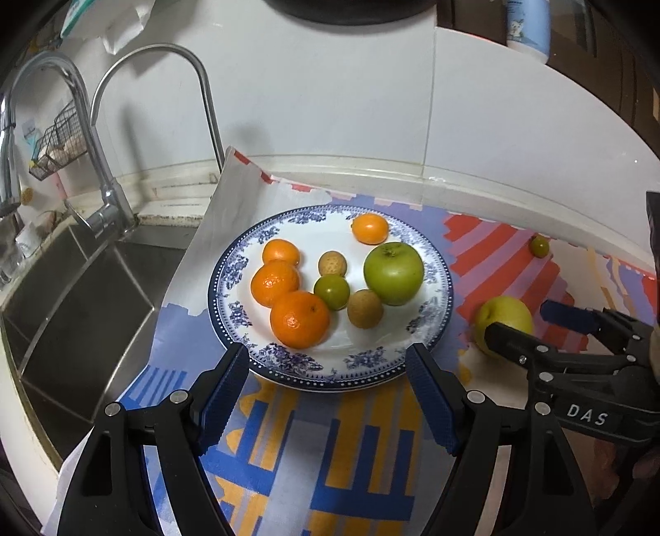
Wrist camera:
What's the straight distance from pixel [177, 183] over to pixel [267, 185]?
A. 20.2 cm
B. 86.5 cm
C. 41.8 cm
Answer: A
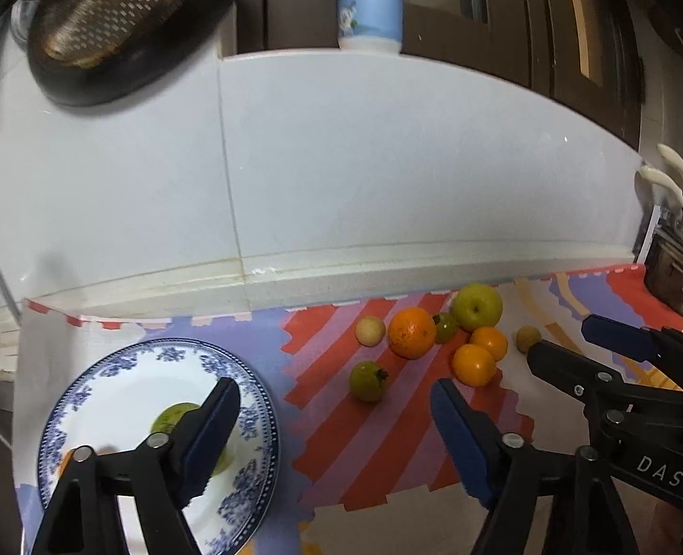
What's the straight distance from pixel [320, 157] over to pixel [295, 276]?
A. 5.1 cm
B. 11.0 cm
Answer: B
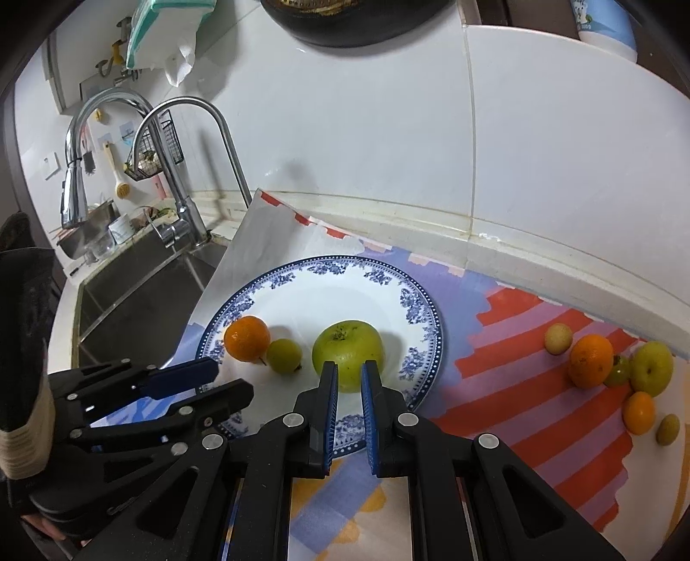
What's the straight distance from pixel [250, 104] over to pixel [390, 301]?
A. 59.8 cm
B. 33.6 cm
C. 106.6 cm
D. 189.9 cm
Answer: B
